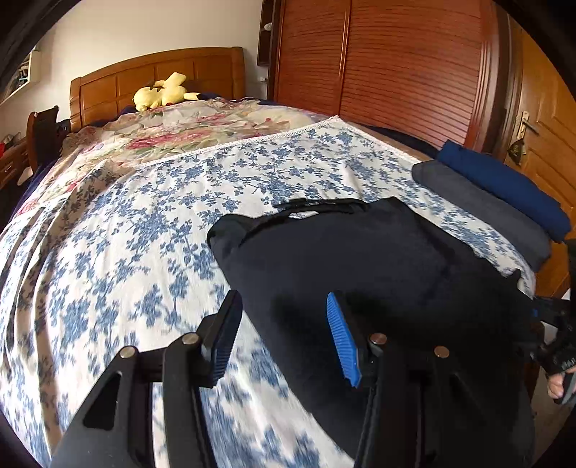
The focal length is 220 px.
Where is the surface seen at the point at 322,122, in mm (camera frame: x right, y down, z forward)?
(125, -408, 696)

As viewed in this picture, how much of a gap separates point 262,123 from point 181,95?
2.842 ft

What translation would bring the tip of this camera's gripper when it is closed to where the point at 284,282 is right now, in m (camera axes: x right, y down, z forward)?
(-0.001, -0.005, 0.021)

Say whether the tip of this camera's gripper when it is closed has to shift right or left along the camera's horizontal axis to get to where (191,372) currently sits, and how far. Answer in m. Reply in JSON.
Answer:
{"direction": "left", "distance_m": 0.030}

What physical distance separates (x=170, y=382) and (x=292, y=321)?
9.0 centimetres

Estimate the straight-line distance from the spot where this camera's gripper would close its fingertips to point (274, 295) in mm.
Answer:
17

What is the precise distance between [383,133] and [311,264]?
0.731m

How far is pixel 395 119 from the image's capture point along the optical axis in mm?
744

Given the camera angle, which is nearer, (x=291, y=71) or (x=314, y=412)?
(x=314, y=412)

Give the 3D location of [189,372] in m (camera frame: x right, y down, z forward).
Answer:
(-0.030, 0.042, 0.056)

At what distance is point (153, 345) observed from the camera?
6.36 inches

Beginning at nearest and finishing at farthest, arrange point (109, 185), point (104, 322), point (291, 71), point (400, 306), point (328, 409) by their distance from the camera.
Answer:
point (328, 409) → point (400, 306) → point (104, 322) → point (109, 185) → point (291, 71)

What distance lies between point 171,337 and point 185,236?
0.153m

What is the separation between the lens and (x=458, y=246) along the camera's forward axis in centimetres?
16.5

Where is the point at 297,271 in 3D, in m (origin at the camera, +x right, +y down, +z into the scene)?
(0.008, 0.023, 0.156)

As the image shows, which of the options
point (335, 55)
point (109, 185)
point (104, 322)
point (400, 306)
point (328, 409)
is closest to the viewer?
point (328, 409)

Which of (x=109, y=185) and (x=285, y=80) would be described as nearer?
(x=109, y=185)

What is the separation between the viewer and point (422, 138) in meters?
0.683

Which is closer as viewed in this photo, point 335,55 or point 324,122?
point 324,122

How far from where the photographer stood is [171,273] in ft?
0.769

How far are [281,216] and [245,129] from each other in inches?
27.18

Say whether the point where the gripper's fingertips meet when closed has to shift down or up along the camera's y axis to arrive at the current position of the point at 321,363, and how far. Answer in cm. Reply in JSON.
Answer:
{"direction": "down", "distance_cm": 3.6}

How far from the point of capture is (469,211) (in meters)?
0.342

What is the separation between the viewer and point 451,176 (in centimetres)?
35.9

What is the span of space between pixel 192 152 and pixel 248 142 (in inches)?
6.67

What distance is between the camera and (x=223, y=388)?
0.140 metres

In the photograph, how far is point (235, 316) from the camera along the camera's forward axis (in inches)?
3.89
